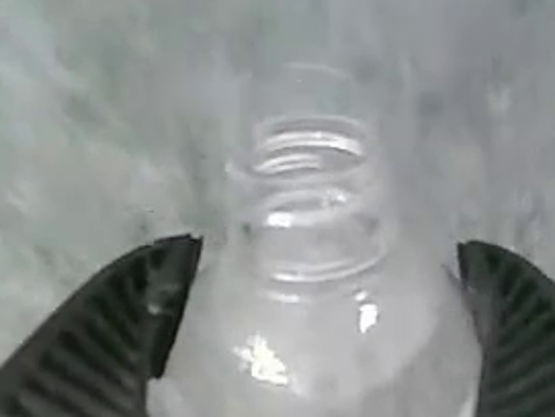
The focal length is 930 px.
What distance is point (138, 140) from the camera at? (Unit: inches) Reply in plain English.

In this image, the depth of point (138, 140) is roughly 7.9 in.

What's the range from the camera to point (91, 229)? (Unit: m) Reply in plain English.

From the viewpoint of this photo, point (91, 229) is 0.205 m away.

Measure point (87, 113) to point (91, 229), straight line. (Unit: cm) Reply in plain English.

Point (91, 229) lies at a distance from point (87, 113) of about 2.6 cm.

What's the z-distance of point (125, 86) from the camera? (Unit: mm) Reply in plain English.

Along the camera's viewing axis, point (125, 86) is 196 mm out.

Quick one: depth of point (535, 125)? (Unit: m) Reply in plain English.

From the lens, point (535, 125) is about 0.208 m away.

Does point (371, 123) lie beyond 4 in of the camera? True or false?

true

